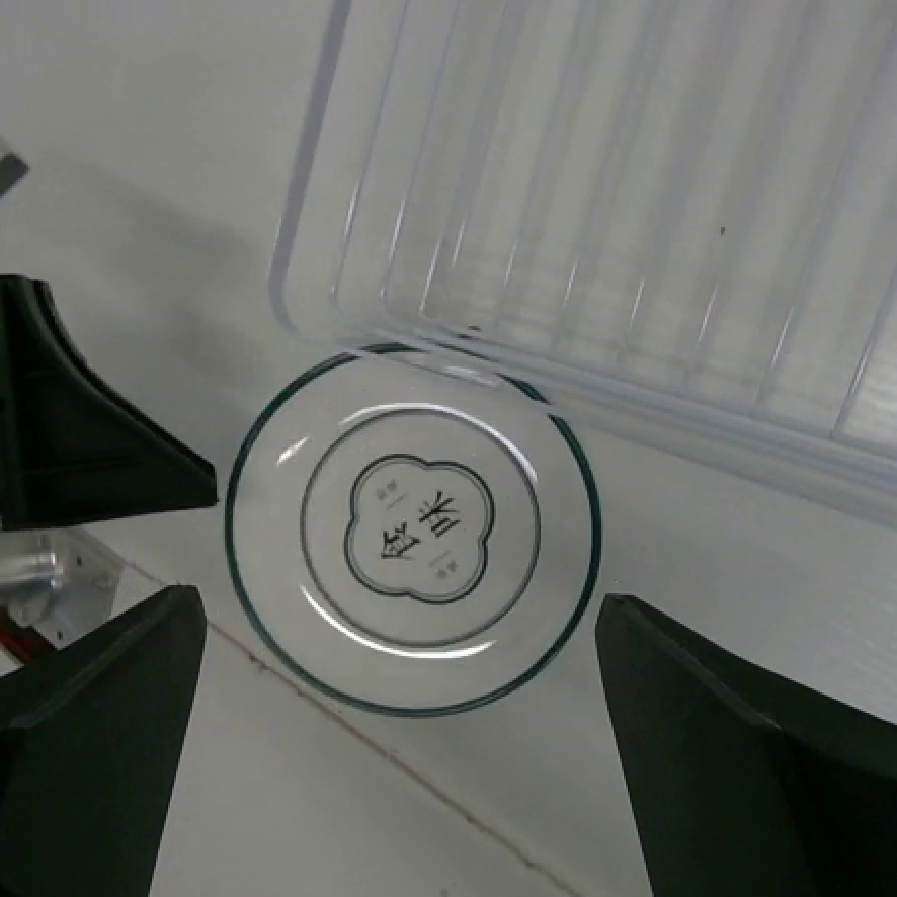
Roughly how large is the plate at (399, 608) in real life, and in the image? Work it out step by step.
Physical size ≈ 18.7 cm
Edges: (371, 708), (451, 369)
Size in the image = √((451 - 371)² + (708 - 369)²) = 348 px
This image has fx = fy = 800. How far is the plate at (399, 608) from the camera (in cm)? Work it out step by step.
Distance = focal length × physical size / size in the image = 800 × 18.7 / 348 = 43.0 cm
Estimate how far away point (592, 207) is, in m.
0.36
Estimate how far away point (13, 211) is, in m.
0.59
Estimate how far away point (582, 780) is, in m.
0.38
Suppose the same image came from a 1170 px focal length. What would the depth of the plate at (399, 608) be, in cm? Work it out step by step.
Distance = focal length × physical size / size in the image = 1170 × 18.7 / 348 = 62.9 cm
